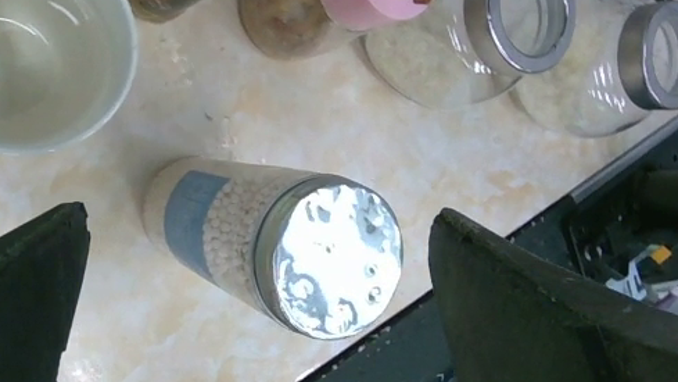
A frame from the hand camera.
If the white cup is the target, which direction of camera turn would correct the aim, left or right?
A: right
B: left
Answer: B: left
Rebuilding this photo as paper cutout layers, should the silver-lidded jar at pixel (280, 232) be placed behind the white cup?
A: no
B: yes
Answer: A: no
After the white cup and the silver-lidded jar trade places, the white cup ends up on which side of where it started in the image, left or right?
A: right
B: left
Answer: A: right
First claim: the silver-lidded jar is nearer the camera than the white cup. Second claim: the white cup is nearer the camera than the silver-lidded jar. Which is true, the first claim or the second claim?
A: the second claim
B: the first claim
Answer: B: the first claim
